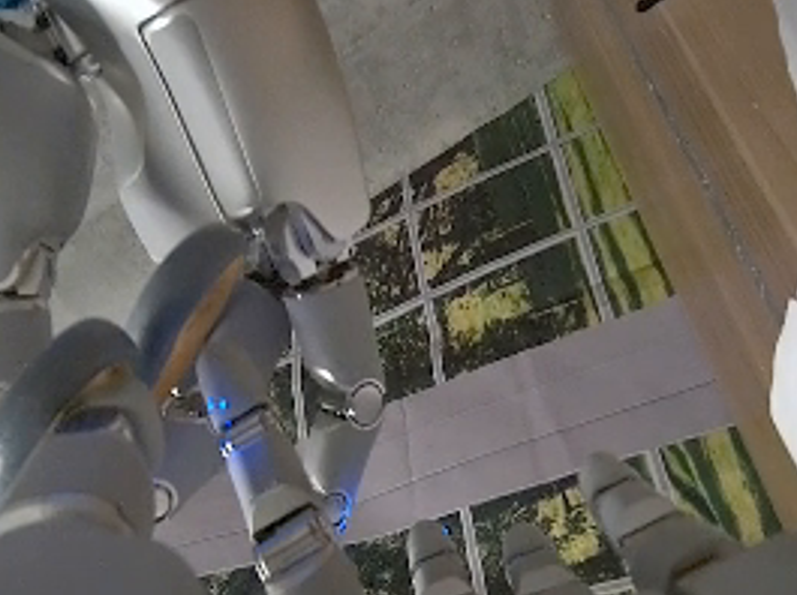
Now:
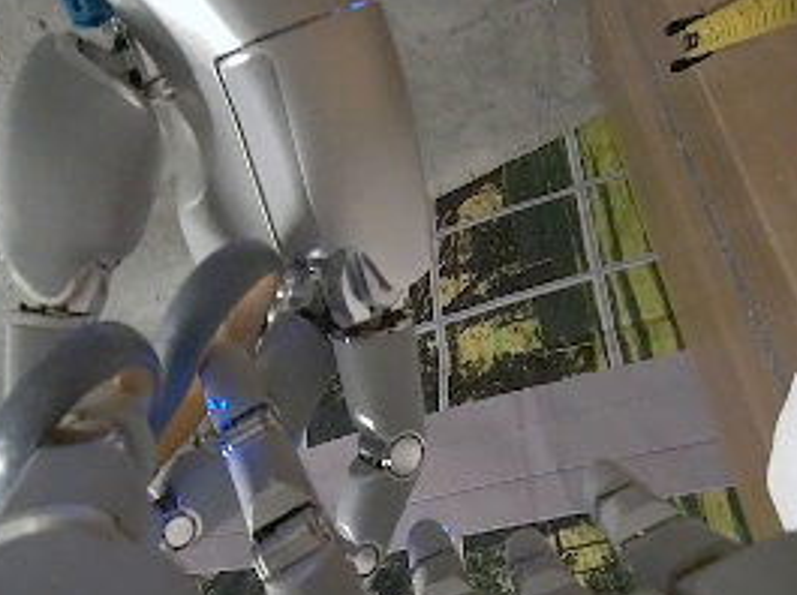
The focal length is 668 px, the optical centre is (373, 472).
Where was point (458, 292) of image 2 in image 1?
[443, 264]
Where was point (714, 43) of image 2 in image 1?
out of view
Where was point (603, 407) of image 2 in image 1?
[597, 363]
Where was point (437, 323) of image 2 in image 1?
[424, 297]
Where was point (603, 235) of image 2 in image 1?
[581, 191]
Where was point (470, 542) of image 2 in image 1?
[475, 512]
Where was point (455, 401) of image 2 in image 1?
[449, 373]
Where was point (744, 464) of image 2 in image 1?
[744, 400]
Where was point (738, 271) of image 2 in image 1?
[721, 208]
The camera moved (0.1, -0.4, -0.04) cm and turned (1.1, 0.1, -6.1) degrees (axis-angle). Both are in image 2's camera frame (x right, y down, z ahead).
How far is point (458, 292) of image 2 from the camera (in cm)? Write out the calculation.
In image 1: (443, 264)
Lens distortion: small, but non-square pixels can throw off triangulation
Depth ≈ 88.5 cm
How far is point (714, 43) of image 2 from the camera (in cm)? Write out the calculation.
In image 1: out of view, so can't triangulate
Depth ≈ 33.4 cm
